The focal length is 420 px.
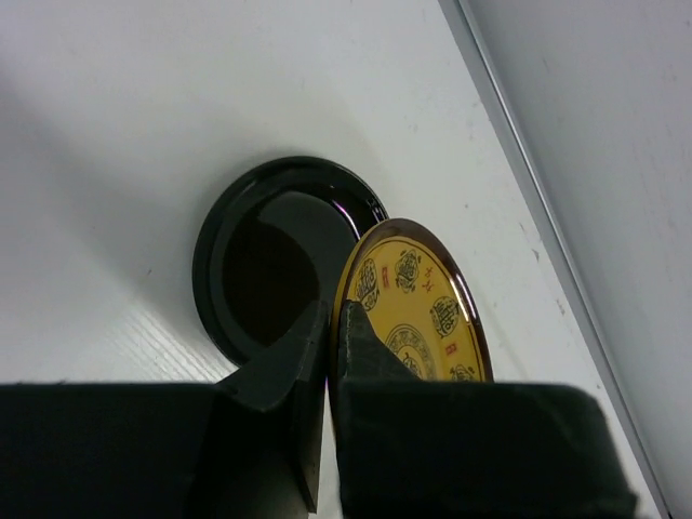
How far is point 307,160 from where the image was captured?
10.79 inches

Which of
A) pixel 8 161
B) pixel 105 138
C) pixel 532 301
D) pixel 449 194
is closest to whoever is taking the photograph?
pixel 8 161

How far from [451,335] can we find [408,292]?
43 mm

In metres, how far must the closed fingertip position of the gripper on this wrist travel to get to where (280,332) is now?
0.138

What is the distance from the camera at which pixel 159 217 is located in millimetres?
242

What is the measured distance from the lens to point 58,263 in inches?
8.57

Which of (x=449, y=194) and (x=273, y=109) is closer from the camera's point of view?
(x=273, y=109)

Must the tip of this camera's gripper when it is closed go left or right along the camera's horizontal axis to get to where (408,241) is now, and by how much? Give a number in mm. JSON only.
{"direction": "right", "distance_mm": 35}

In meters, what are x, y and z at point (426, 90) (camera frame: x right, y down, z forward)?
(0.065, -0.144, 0.345)

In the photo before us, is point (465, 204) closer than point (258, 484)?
No

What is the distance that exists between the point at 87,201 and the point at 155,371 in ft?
0.336

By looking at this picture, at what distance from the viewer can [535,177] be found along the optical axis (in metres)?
0.433

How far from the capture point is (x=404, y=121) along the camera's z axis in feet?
1.096

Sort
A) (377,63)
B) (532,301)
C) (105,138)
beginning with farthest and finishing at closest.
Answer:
(532,301)
(377,63)
(105,138)

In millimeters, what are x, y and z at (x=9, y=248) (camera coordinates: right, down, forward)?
(-168, -8, 207)

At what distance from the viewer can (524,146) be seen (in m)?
0.421

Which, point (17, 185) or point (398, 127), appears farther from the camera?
point (398, 127)

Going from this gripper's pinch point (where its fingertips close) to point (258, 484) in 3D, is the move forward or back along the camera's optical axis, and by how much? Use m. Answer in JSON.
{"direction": "back", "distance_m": 0.090}

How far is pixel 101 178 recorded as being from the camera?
0.226 metres

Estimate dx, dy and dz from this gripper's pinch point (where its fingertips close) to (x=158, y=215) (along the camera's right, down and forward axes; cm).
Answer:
(-10.3, -4.5, 9.2)

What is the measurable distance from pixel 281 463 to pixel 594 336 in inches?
22.07

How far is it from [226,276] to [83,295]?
0.249ft

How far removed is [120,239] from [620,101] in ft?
1.313

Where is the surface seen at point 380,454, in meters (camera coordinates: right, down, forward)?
(0.003, 0.015, 0.033)

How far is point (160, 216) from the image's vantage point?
24.3cm

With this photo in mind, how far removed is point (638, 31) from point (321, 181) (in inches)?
10.58

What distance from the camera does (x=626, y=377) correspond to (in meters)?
0.585
